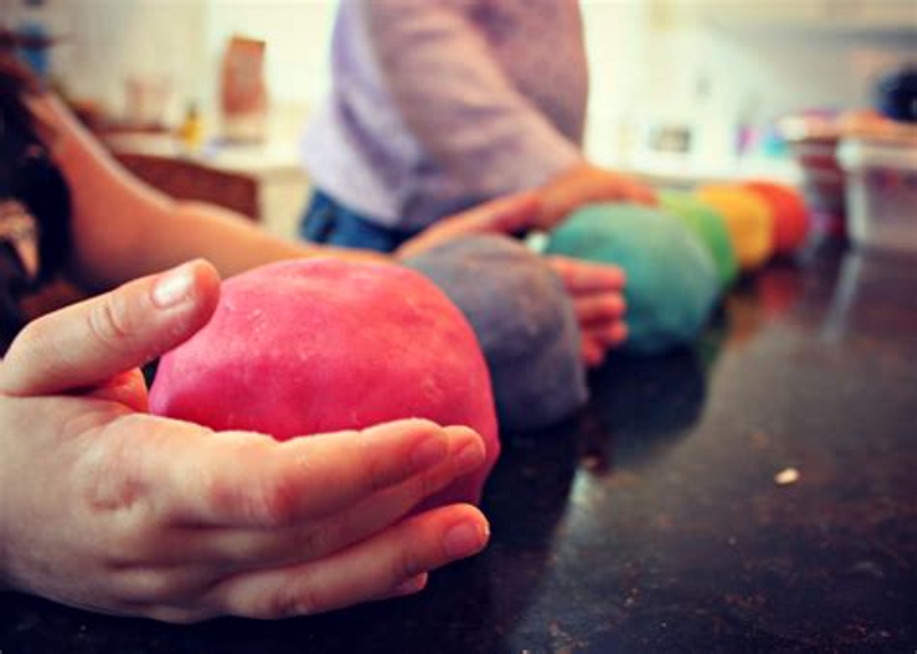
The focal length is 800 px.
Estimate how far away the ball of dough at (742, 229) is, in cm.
98.3
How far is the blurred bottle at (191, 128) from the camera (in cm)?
86.7
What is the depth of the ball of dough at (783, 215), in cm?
111.8
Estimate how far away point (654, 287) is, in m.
0.612
